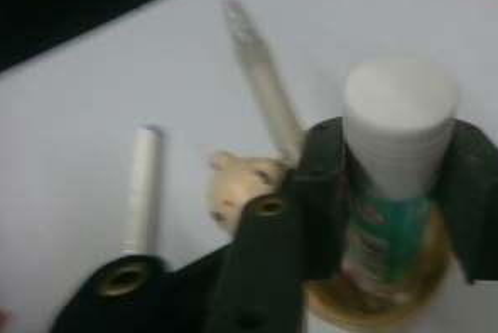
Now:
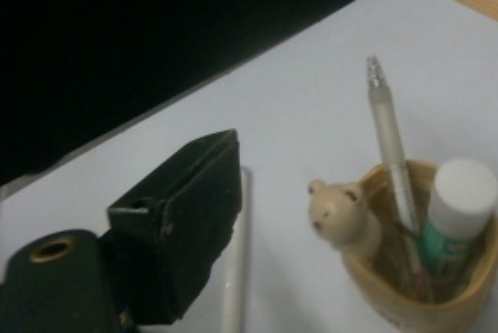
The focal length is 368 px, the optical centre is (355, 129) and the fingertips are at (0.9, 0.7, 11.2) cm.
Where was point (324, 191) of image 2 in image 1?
[232, 169]
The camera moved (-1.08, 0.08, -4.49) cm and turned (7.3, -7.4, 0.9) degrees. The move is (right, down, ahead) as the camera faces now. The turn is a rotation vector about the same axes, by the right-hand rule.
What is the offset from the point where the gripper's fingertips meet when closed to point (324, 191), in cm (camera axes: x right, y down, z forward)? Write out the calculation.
Match in image 1: (232, 169)
Lens distortion: small
Corrected for the turn = (232, 169) rotated by (-7.3, 7.4, -0.9) degrees = (282, 217)
Shift in x = 282 − 324 = -42 px
Pixels from centre = 282 − 355 = -73 px
Depth = (focal length × move right − pixels from centre × move ahead) / shift = (368 × (-1.08) − (-73) × (-4.49)) / (-42) = (-397.44 − 327.77) / (-42) = -725.21 / (-42) = 17.3 cm
Right of the camera = (x − centre x) × depth / focal length = (324 − 355) × 17.3 / 368 = -1.5 cm
Down from the camera = (y − centre y) × depth / focal length = (191 − 129) × 17.3 / 368 = 2.9 cm
Offset = (right, down, depth) − fingertips = (-1.5, 2.9, 17.3) − (0.9, 0.7, 11.2) = (-2.4, 2.2, 6.1) cm
Would the fingertips close on that exact spot? no
